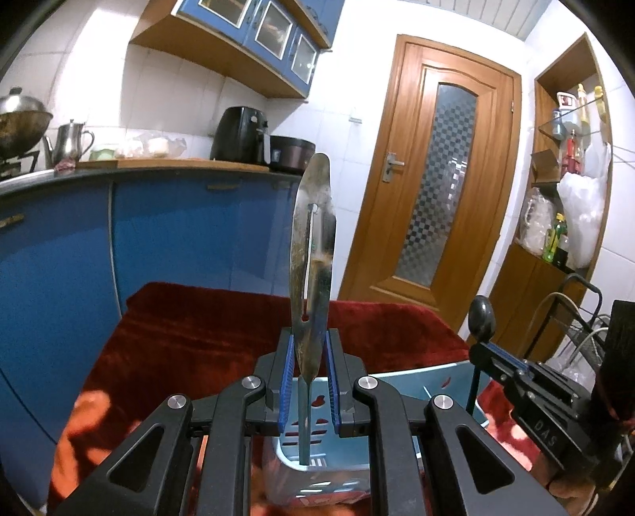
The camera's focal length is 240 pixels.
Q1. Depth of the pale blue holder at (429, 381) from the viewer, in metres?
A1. 0.171

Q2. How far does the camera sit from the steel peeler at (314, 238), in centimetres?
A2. 10.6

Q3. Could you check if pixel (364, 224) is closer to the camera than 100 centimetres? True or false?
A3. false

